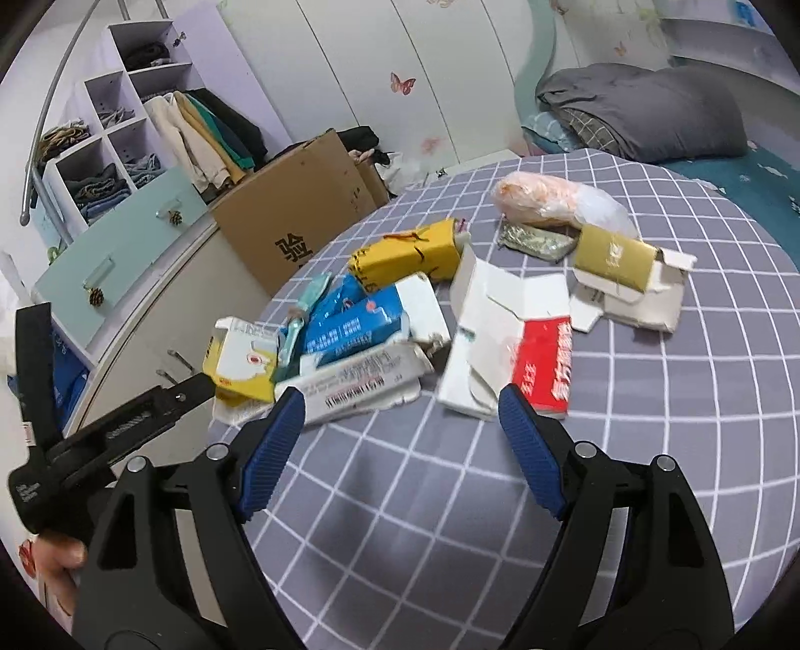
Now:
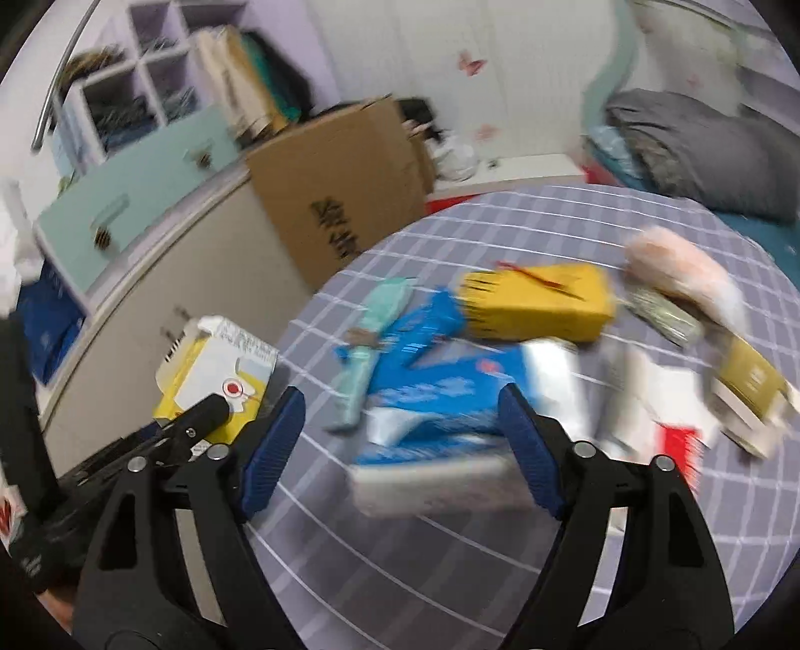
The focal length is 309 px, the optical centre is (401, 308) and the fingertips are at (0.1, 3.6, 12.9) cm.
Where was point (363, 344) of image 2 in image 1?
[296, 318]
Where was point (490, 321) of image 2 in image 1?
[370, 276]
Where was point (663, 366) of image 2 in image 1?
[527, 277]
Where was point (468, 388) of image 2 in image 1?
[356, 325]
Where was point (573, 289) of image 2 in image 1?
[425, 235]
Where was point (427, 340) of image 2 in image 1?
[339, 305]
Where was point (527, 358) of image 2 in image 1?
[395, 291]
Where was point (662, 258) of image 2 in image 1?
[518, 194]
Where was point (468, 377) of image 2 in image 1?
[357, 317]
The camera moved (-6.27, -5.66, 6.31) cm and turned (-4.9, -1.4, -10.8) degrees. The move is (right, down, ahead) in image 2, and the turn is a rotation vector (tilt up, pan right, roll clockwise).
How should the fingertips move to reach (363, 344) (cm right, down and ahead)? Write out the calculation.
In image 1: (296, 318)
Lens distortion: small
With the camera's turn undone = (296, 318) rotated by (4.9, 1.4, 10.8) degrees = (306, 273)
Shift in y = 273 − 344 = -71 px
Pixels from centre = 273 − 308 = -35 px
Depth = (focal length × move down − pixels from centre × move ahead) ÷ shift = (309 × (-5.66) − (-35) × 6.31) ÷ (-71) = (-1748.94 − (-220.85)) ÷ (-71) = -1528.09 ÷ (-71) = 21.5 cm
Right of the camera = (x − centre x) × depth ÷ focal length = (363 − 401) × 21.5 ÷ 309 = -2.6 cm
Down from the camera = (y − centre y) × depth ÷ focal length = (344 − 308) × 21.5 ÷ 309 = 2.5 cm
From the fingertips = (right, down, depth) − fingertips = (-2.6, 2.5, 21.5) − (0.1, 3.6, 12.9) = (-2.7, -1.1, 8.6) cm
Between the fingers? no
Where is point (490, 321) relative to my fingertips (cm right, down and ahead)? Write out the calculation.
In image 1: (370, 276)
Lens distortion: small
With the camera's turn undone = (370, 276) rotated by (4.9, 1.4, 10.8) degrees = (386, 245)
Shift in x = 386 − 490 = -104 px
Pixels from centre = 386 − 401 = -15 px
Depth = (focal length × move right − pixels from centre × move ahead) ÷ shift = (309 × (-6.27) − (-15) × 6.31) ÷ (-104) = (-1937.43 − (-94.65)) ÷ (-104) = -1842.78 ÷ (-104) = 17.7 cm
Right of the camera ≈ 5.3 cm
Down from the camera ≈ 0.8 cm
From the fingertips = (right, down, depth) − fingertips = (5.3, 0.8, 17.7) − (0.1, 3.6, 12.9) = (5.2, -2.8, 4.8) cm
Between the fingers? no
